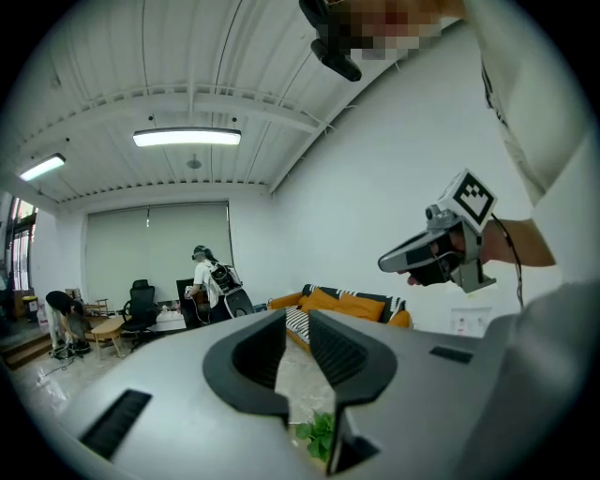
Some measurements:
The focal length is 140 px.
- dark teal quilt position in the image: no dark teal quilt visible
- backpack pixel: (221, 277)
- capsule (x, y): not in this picture
